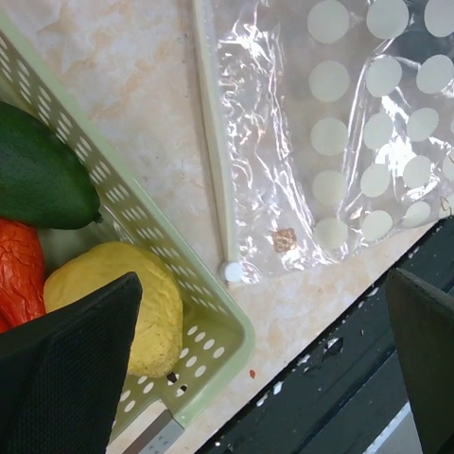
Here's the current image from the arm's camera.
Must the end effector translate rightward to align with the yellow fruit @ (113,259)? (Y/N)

N.

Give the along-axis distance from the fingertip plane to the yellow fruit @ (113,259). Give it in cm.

4.9 cm.

